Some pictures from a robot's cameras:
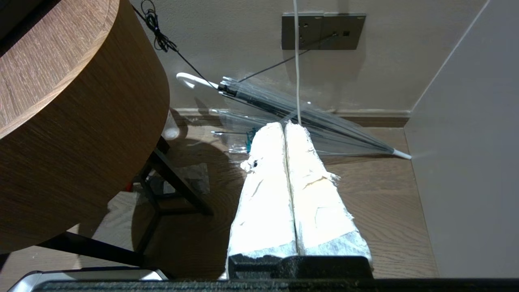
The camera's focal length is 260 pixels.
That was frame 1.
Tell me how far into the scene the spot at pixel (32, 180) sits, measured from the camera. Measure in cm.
23.9
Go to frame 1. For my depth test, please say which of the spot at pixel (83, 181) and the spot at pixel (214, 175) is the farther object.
spot at pixel (214, 175)
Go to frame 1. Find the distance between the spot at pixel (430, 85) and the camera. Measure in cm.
67.8
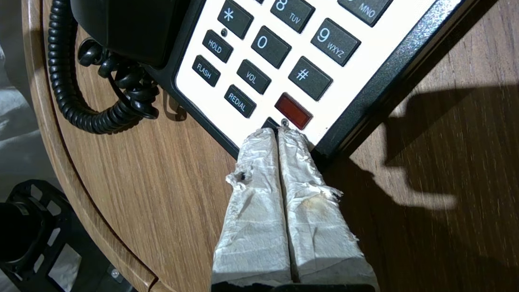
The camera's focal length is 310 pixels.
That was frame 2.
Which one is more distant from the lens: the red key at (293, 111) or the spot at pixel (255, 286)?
red key at (293, 111)
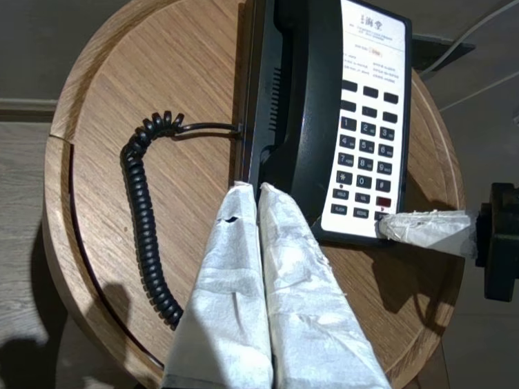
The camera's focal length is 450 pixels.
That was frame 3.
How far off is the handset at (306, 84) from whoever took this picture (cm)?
32.9
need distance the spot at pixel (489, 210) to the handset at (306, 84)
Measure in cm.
16.0
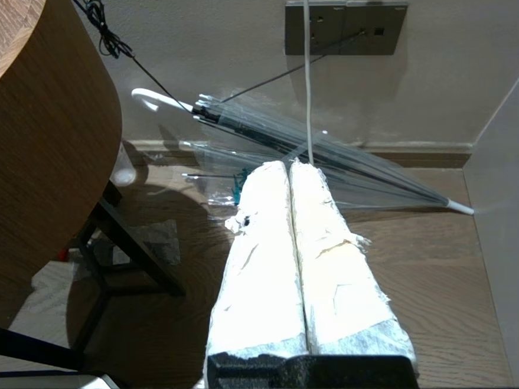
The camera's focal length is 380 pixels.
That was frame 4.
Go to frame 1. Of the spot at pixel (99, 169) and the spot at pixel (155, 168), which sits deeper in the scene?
spot at pixel (155, 168)
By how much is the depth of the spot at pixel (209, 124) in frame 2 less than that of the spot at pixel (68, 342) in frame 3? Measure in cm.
70.5
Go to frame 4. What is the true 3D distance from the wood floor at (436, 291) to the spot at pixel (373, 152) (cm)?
31.4
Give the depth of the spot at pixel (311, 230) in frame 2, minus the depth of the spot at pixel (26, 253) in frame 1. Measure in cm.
-66.5
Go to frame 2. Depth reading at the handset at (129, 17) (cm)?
12.2
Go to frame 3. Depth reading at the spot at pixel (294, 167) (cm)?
32.8
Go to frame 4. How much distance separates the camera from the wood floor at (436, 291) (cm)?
74.4
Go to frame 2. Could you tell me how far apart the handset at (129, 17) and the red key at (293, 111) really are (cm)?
7.6
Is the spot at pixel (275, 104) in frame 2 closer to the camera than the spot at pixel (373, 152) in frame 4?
yes
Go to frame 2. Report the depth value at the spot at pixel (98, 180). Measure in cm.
23.6
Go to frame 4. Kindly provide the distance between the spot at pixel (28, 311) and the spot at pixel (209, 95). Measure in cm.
58.8
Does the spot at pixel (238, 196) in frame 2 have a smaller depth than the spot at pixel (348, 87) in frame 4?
yes
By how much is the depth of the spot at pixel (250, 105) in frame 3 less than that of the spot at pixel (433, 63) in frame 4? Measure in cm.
26.0
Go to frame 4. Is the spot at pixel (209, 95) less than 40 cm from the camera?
no
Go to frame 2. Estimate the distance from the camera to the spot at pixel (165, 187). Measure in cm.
20.3
